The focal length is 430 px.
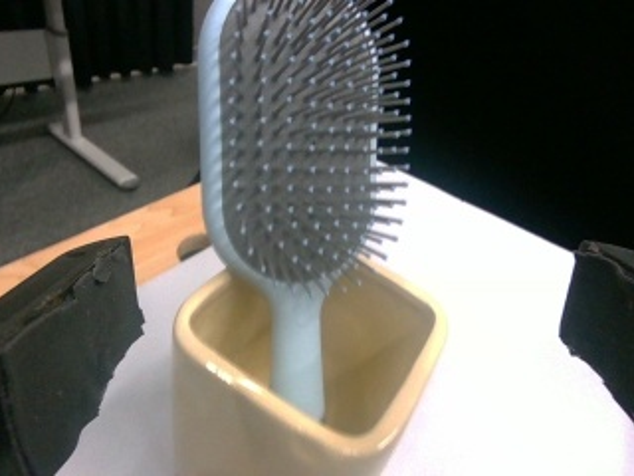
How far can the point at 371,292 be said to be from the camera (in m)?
0.19

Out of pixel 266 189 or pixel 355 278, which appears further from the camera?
pixel 355 278

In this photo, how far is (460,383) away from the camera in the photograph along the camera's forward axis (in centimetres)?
28.6

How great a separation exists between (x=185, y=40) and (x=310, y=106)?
253.5 cm

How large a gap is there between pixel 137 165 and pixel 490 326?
154.5 cm

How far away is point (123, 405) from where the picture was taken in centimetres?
23.0

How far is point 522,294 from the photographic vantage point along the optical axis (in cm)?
37.3

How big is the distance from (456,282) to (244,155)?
0.28m

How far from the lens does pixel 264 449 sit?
0.435 feet

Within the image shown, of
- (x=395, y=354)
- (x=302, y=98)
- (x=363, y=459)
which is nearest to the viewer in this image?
(x=363, y=459)

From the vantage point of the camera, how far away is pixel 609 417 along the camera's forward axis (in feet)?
0.94

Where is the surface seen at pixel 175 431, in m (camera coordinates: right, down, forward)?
(-0.057, 0.077, 0.170)

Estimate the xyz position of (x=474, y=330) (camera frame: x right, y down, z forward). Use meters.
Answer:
(0.119, 0.070, 0.328)

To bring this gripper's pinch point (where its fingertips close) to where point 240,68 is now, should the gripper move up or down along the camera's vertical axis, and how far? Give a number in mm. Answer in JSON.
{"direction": "up", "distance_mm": 61}

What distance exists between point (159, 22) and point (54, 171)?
1.10 m

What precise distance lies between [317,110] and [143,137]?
181.3 cm

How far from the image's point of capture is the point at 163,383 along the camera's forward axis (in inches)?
9.62

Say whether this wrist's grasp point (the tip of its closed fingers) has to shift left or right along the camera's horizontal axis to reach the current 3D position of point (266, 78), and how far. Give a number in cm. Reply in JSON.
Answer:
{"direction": "left", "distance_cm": 2.4}

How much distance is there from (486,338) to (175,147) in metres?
1.67

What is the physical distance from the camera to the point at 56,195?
4.538 feet

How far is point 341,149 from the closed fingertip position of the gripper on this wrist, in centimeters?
5.6

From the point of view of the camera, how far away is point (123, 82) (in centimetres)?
217.2

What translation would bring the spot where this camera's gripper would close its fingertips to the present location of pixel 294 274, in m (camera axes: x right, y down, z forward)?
(-0.016, 0.006, 0.046)

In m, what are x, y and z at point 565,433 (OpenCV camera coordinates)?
(0.156, 0.123, 0.271)

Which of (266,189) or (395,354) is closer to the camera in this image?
(266,189)

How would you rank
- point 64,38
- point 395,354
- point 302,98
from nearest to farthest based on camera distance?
1. point 302,98
2. point 395,354
3. point 64,38

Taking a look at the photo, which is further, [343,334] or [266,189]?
[343,334]
